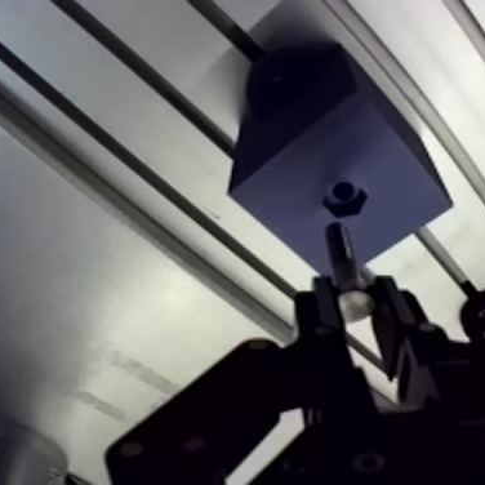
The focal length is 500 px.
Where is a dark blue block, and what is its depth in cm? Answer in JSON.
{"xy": [326, 136], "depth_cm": 20.0}
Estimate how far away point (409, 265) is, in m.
0.33
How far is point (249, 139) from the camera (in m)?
0.24
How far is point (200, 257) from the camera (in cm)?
33.7
